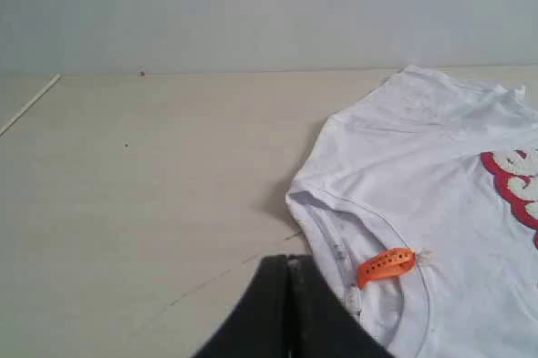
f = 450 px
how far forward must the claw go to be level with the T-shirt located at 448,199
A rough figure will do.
0.27 metres.
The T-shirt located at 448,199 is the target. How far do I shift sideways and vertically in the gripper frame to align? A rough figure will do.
Right 0.15 metres, down 0.10 metres.
